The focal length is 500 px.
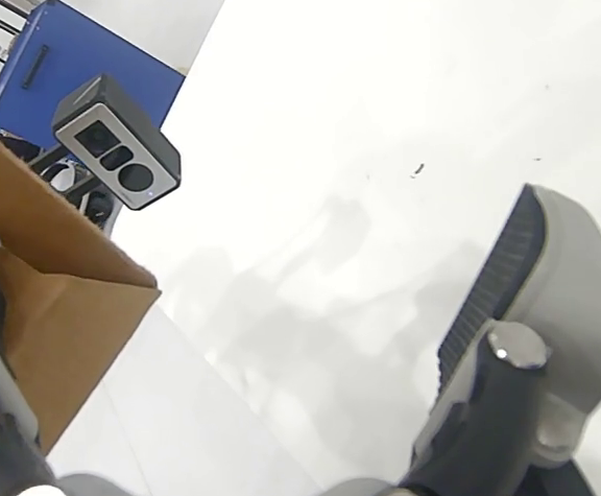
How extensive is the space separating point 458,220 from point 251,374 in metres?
0.188

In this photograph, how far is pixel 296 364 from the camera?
371 mm

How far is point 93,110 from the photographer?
23.4cm

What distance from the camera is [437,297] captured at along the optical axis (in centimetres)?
31.6

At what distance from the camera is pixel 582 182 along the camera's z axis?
0.932 ft

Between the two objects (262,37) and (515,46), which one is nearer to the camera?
(515,46)

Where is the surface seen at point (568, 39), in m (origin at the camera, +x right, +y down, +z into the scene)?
(0.163, -0.126, 0.320)

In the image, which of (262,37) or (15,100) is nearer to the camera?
(262,37)

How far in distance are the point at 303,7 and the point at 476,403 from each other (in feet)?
1.833

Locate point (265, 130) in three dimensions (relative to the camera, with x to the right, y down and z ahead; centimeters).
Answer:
(-2.9, -11.9, 51.0)

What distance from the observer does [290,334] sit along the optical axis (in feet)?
1.260

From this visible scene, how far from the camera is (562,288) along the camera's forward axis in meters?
0.087

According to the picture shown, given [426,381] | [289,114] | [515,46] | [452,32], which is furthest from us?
[289,114]

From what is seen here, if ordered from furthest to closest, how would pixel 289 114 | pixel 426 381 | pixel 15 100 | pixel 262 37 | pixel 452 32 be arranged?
pixel 15 100 → pixel 262 37 → pixel 289 114 → pixel 452 32 → pixel 426 381

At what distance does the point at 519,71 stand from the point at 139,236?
0.460m

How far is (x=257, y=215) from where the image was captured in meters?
0.466

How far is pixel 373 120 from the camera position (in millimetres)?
408

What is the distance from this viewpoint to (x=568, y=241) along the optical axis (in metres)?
0.089

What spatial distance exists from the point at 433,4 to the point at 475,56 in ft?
0.263

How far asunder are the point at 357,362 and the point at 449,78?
0.207 m

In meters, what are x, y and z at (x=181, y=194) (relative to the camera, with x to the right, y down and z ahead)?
(-0.133, -0.061, 0.585)

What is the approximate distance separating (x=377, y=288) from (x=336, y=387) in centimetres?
6.8
